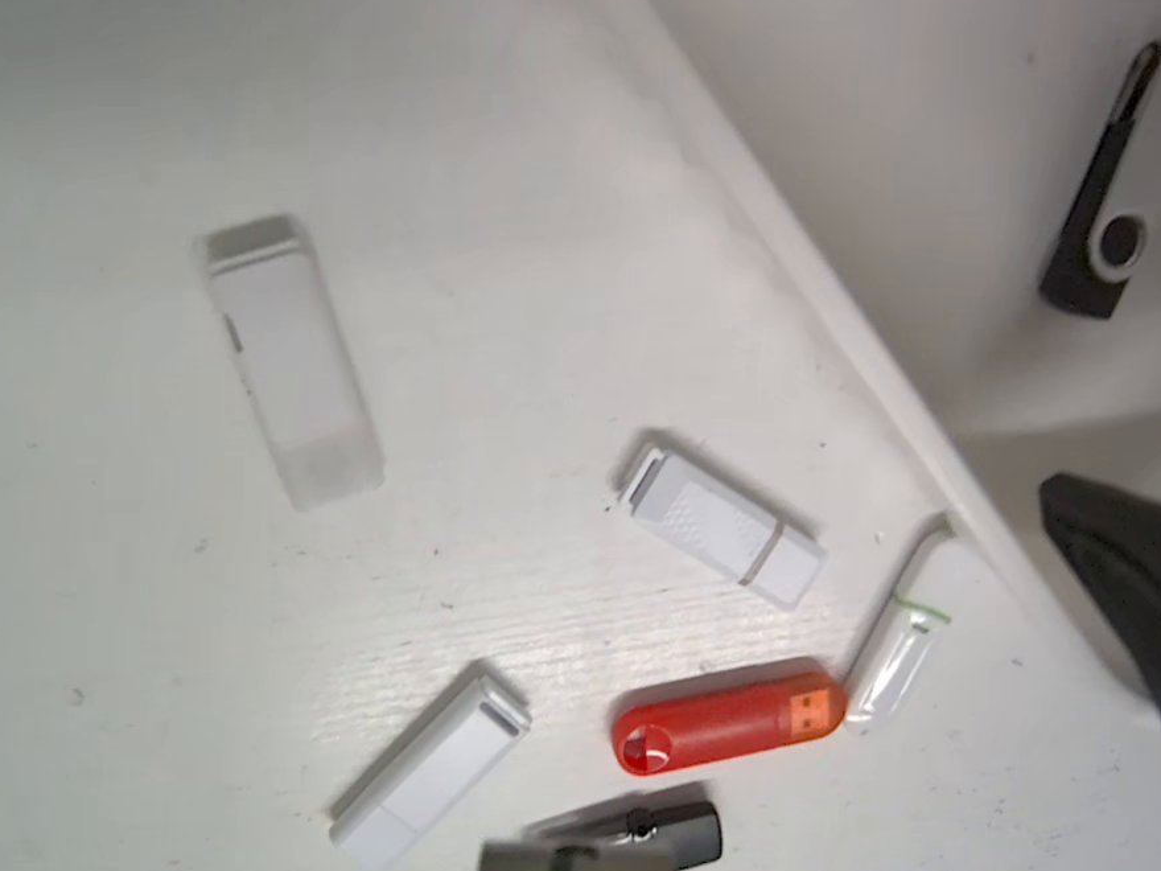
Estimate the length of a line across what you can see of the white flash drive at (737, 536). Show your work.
True size ≈ 5.5 cm
Edge pixels: (633, 471), (812, 584)
Size in pixels = sqrt((812 - 633)^2 + (584 - 471)^2) = 212 px
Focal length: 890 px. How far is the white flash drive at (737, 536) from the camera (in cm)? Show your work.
Depth = focal length * true size / size in pixels = 890 * 5.5 / 212 = 23.1 cm
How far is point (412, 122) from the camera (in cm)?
18.0
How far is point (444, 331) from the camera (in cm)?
19.6
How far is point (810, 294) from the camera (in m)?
0.21
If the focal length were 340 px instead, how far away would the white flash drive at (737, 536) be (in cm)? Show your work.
Depth = focal length * true size / size in pixels = 340 * 5.5 / 212 = 8.8 cm
